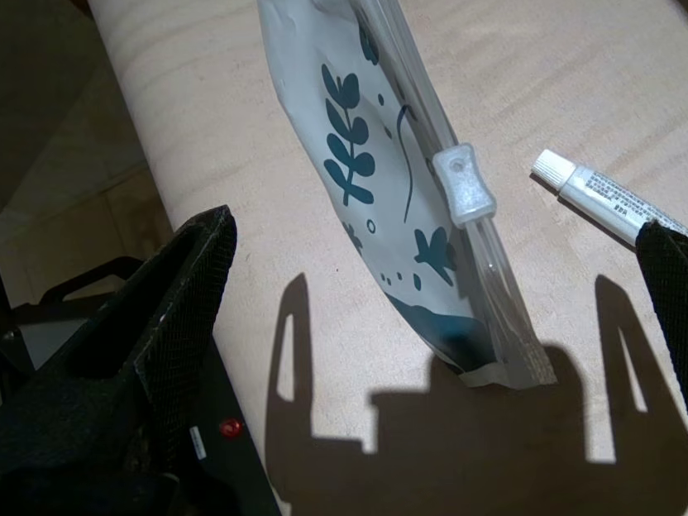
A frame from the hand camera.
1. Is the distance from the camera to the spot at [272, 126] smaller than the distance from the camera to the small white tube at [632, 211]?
No
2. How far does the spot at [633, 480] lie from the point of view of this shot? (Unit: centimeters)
Its depth is about 15.5 cm.
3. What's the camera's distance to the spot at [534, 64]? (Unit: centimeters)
19.7 cm from the camera.
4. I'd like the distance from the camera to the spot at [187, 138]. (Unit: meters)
I'd say 0.223 m.
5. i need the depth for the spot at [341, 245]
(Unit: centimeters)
It's 19.5 cm away.
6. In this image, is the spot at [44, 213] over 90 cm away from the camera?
Yes
